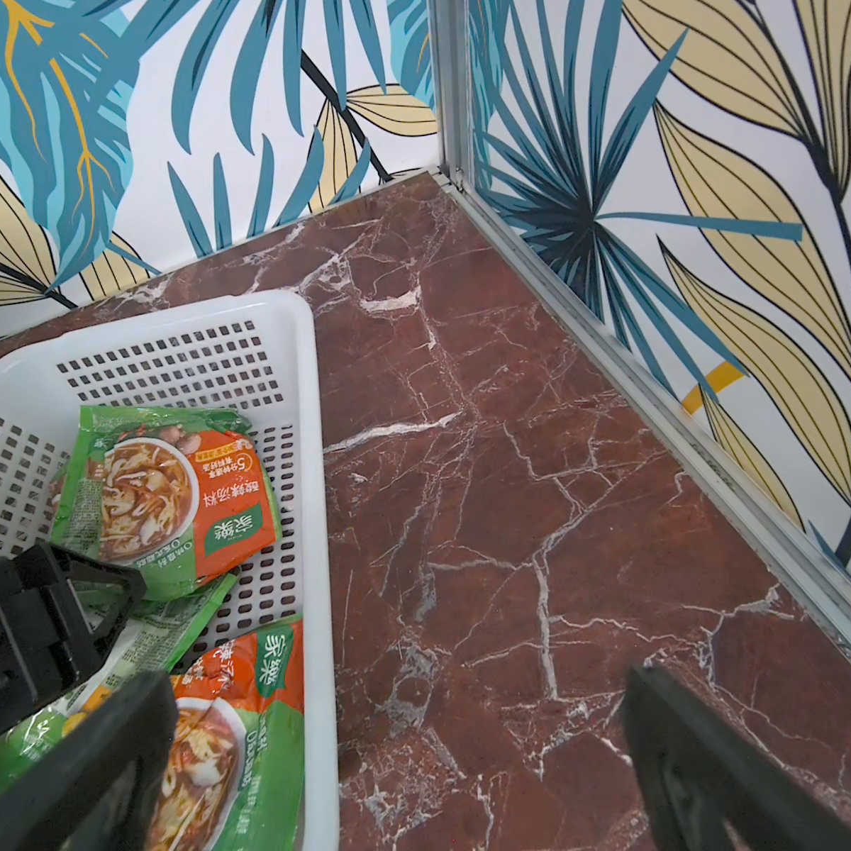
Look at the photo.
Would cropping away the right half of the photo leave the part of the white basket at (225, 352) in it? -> yes
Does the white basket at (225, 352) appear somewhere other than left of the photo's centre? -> no
